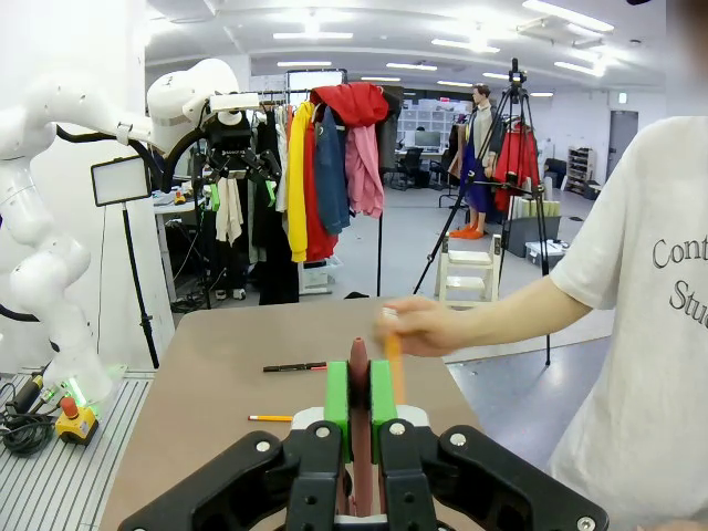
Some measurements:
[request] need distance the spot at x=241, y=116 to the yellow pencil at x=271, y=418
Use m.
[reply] about 0.51 m
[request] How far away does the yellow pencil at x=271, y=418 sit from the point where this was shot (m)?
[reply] about 0.65 m
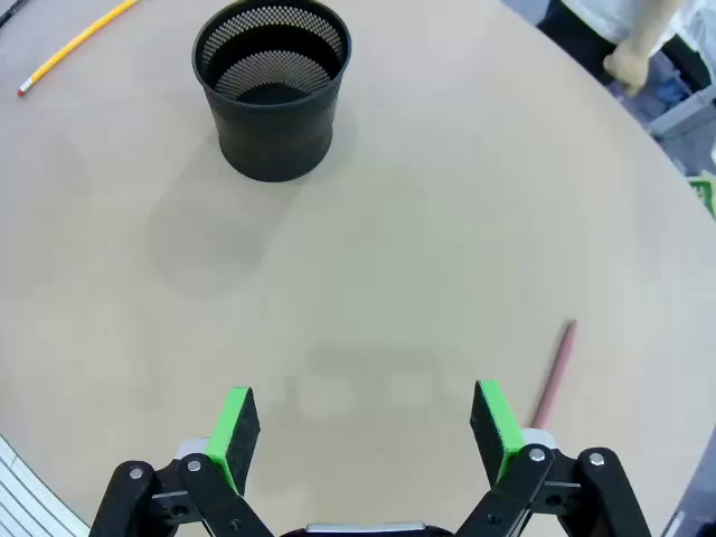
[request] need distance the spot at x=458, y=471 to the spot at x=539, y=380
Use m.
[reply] about 0.09 m
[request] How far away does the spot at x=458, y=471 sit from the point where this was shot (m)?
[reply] about 0.26 m
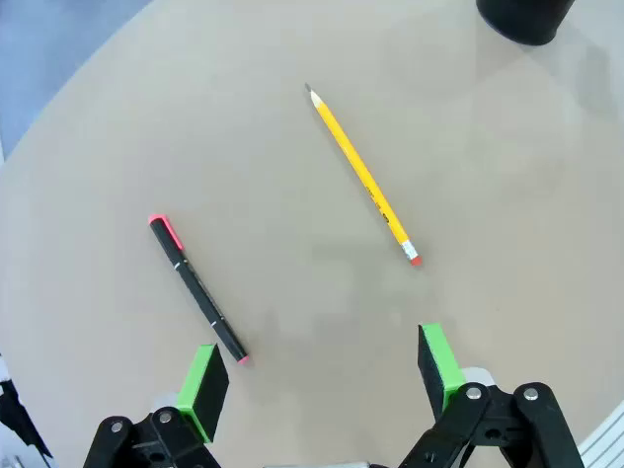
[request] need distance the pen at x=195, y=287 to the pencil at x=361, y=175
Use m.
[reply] about 0.15 m
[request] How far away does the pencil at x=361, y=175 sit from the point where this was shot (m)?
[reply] about 0.25 m
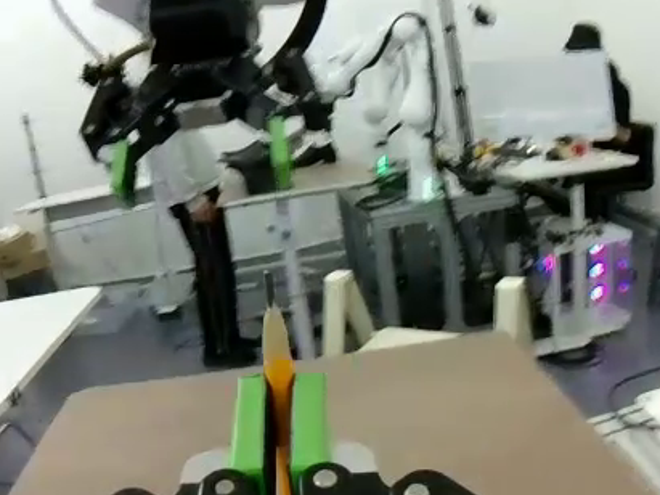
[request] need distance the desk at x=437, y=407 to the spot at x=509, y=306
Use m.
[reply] about 0.47 m
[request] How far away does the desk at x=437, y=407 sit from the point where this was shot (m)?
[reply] about 0.61 m
